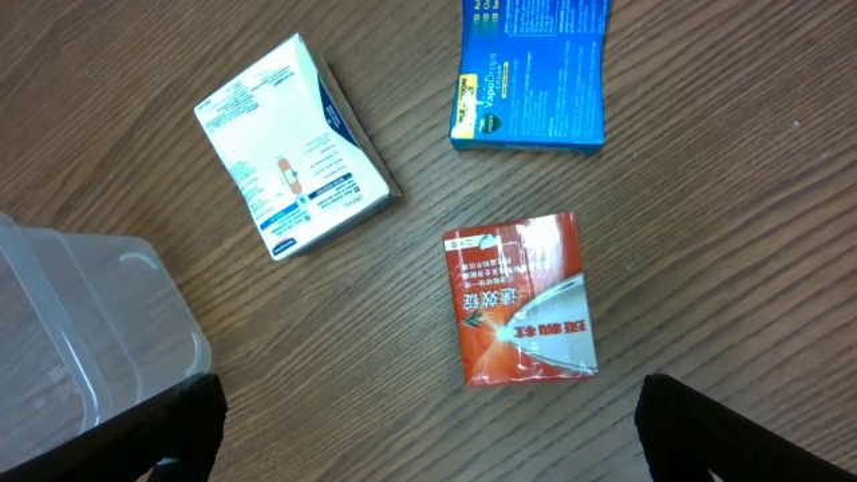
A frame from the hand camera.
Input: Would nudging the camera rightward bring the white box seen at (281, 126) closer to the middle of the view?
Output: no
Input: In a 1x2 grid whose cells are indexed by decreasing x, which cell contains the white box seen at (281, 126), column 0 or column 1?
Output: column 1
